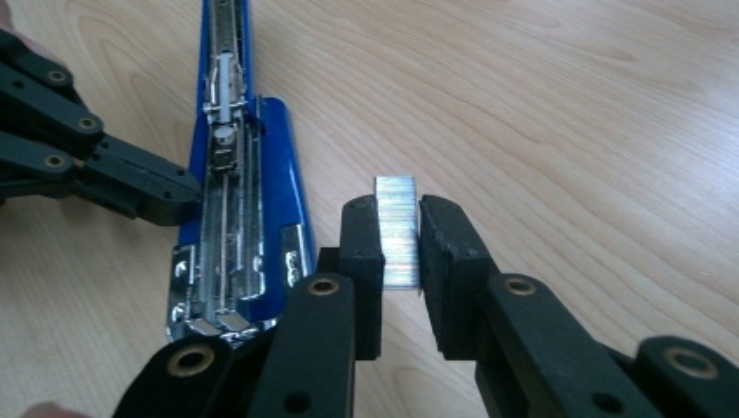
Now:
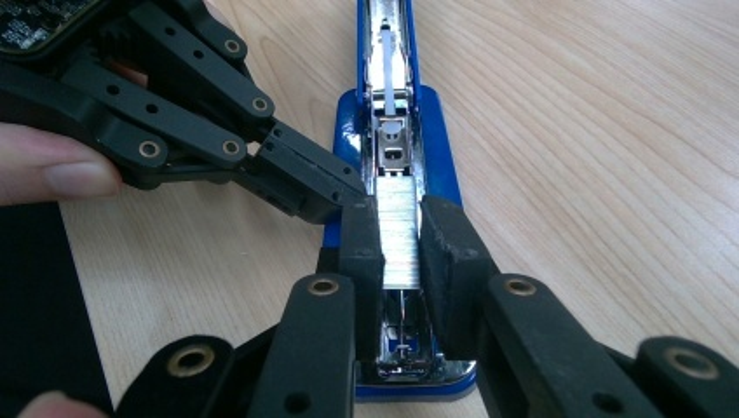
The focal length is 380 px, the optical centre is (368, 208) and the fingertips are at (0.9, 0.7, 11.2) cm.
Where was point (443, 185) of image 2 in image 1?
[280, 177]
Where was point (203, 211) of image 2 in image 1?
[69, 234]
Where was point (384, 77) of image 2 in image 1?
[221, 92]
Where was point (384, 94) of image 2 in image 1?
[221, 106]
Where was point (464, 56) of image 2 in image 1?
[315, 70]
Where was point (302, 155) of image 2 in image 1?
[131, 162]
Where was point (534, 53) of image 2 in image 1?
[374, 60]
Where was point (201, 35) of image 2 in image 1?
[21, 68]
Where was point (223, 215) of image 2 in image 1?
[90, 234]
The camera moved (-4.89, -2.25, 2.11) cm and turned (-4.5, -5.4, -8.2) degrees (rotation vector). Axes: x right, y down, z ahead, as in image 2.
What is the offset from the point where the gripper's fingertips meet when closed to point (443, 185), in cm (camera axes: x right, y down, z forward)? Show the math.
In image 1: (280, 177)
Lens distortion: small
Without the rotation = (280, 177) rotated by (4.5, 5.4, 8.2) degrees = (324, 138)
Disparity in x = 324 - 443 = -119 px
Pixels from centre = 324 - 368 = -44 px
Depth = (focal length * move right - pixels from centre * move ahead) / disparity = (380 * (-4.89) - (-44) * 2.11) / (-119) = (-1858.2 - (-92.84)) / (-119) = -1765.36 / (-119) = 14.8 cm
Right of the camera = (x - centre x) * depth / focal length = (443 - 368) * 14.8 / 380 = 2.9 cm
Down from the camera = (y - centre y) * depth / focal length = (185 - 208) * 14.8 / 380 = -0.9 cm
From the fingertips = (right, down, depth) - fingertips = (2.9, -0.9, 14.8) - (0.9, 0.7, 11.2) = (2.0, -1.6, 3.6) cm
Would closing now pinch that exact spot? no
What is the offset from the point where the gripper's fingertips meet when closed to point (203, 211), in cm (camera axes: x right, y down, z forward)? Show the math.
In image 1: (69, 234)
Lens distortion: small
Without the rotation = (69, 234) rotated by (4.5, 5.4, 8.2) degrees = (124, 166)
Disparity in x = 124 - 203 = -79 px
Pixels from centre = 124 - 368 = -244 px
Depth = (focal length * move right - pixels from centre * move ahead) / disparity = (380 * (-4.89) - (-244) * 2.11) / (-79) = (-1858.2 - (-514.84)) / (-79) = -1343.36 / (-79) = 17.0 cm
Right of the camera = (x - centre x) * depth / focal length = (203 - 368) * 17.0 / 380 = -7.4 cm
Down from the camera = (y - centre y) * depth / focal length = (211 - 208) * 17.0 / 380 = 0.1 cm
From the fingertips = (right, down, depth) - fingertips = (-7.4, 0.1, 17.0) - (0.9, 0.7, 11.2) = (-8.3, -0.6, 5.8) cm
Would closing now pinch that exact spot? no
